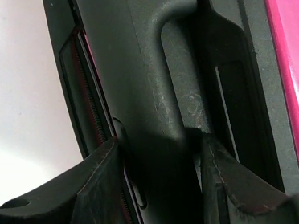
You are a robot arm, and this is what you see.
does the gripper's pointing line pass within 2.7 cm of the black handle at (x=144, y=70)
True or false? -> False.
